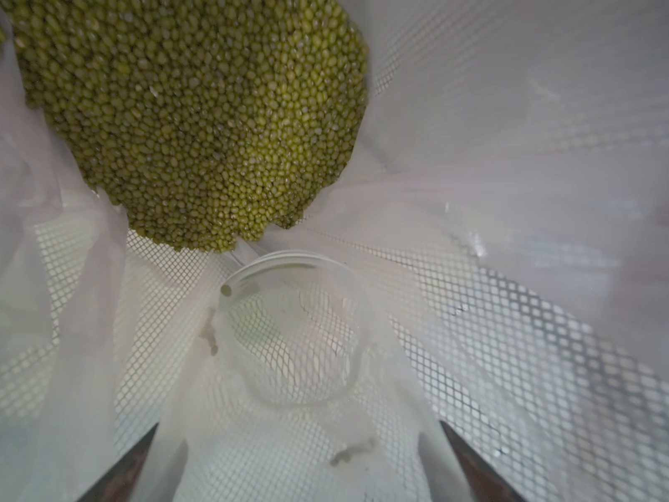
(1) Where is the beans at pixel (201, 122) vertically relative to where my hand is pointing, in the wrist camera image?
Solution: 3.4 inches up.
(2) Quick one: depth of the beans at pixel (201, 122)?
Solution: About 6.5 inches.
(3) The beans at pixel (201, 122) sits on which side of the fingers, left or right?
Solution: Left.
